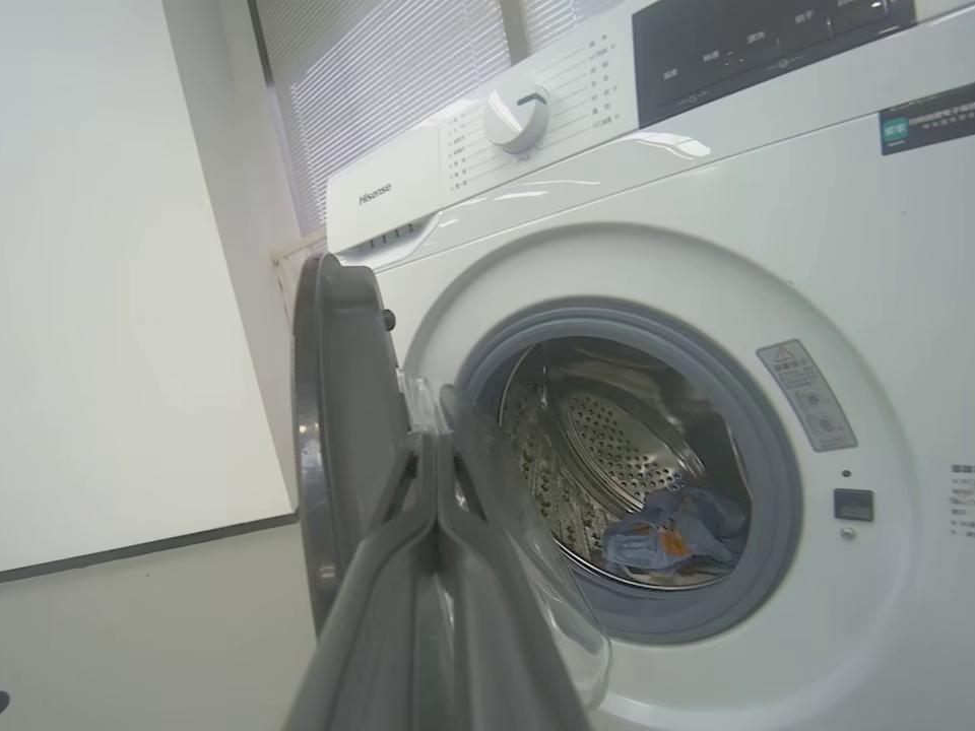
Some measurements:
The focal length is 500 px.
the knob at (518, 100), width
(in m)
=> About 0.054 metres, judging by the image.
